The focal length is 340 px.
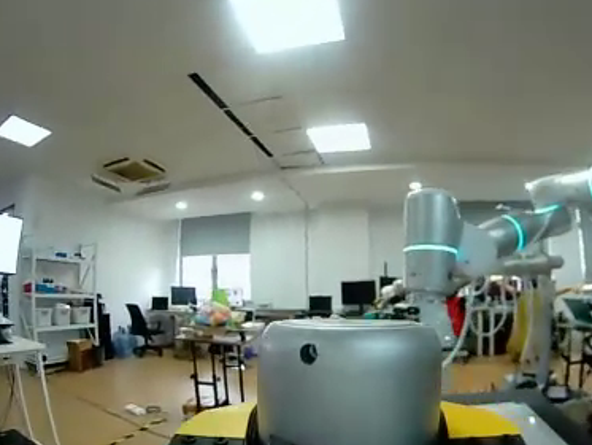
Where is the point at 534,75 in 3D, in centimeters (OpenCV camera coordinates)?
(179.7, -125.3, 199.0)

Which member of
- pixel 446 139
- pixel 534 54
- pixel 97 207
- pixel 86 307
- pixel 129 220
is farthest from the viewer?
pixel 129 220

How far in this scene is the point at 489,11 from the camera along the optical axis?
153.2 centimetres

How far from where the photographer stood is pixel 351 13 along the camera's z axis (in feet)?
5.818

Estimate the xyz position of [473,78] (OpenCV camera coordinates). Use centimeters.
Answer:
(135.1, -120.3, 224.4)

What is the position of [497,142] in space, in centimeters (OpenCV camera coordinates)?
(219.1, -96.6, 319.5)

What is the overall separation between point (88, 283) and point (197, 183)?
2.292 m

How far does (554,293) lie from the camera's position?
1.813 meters

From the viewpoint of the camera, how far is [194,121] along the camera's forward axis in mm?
3051

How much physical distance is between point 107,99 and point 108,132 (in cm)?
63.9

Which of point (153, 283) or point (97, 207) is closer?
point (97, 207)

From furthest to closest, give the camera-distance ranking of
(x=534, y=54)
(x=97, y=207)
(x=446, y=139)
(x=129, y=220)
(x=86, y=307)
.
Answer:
(x=129, y=220)
(x=97, y=207)
(x=86, y=307)
(x=446, y=139)
(x=534, y=54)

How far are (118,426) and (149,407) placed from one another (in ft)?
1.727

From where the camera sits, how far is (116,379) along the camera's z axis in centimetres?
324.2

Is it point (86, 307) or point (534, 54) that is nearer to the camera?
point (534, 54)

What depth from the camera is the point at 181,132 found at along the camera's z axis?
3.251 m

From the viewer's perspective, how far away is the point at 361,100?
9.062 ft

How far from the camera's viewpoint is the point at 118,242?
5091 millimetres

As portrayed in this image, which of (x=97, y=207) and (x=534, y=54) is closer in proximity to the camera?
(x=534, y=54)

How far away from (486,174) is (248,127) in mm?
3091

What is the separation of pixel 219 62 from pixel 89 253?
3.747 metres

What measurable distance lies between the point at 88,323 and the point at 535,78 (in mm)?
5835

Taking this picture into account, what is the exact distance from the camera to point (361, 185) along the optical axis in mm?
4637
